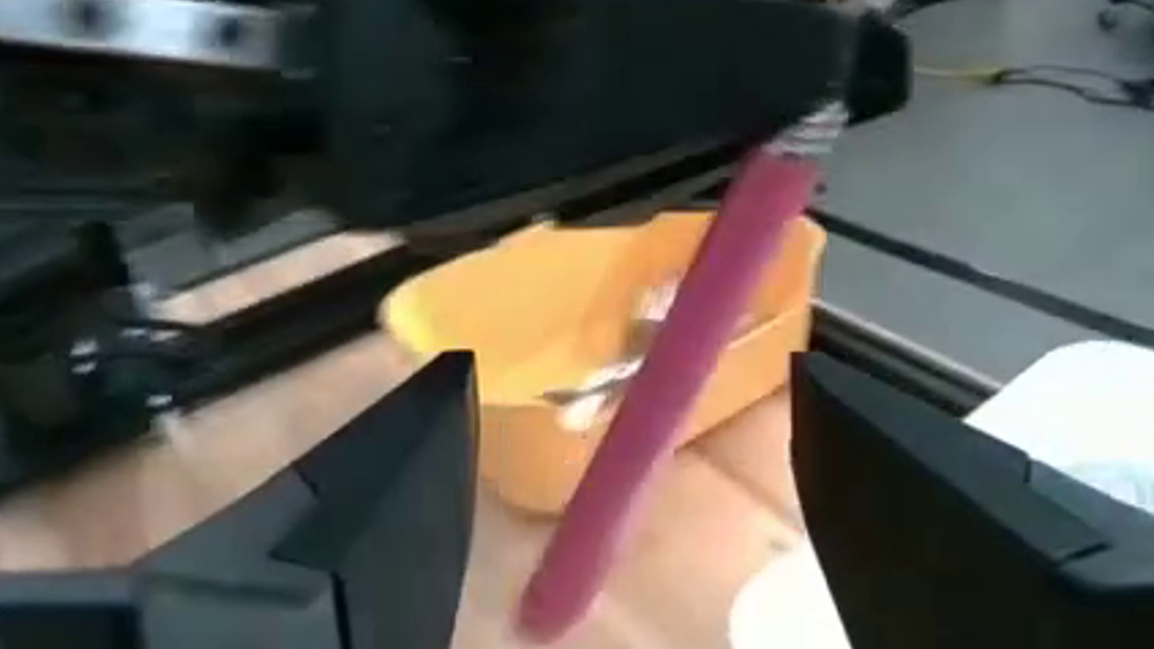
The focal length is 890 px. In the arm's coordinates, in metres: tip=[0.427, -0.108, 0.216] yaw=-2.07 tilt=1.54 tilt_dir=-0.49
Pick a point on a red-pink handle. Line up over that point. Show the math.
Red-pink handle: at (770, 192)
Where the gripper would land: below the picture
Gap right in the picture: about 0.021 m
Gap up in the picture: about 0.017 m
Picture right, in the arm's axes = (cos(yaw), sin(yaw)) = (cos(-2.07), sin(-2.07)) = (-0.479, -0.878)
Picture up, in the arm's axes = (-sin(yaw), cos(yaw)) = (0.878, -0.479)
Move = gap right * picture right + gap up * picture up = 0.021 * (-0.479, -0.878) + 0.017 * (0.878, -0.479) = (0.005, -0.027) m
Goal = tip + move = (0.427, -0.108) + (0.005, -0.027) = (0.432, -0.135) m
Distance to move = sqrt(0.005^2 + (-0.027)^2) = 0.027 m
Lined up before moving (within 0.02 m)? 0.027 >= 0.02, so no
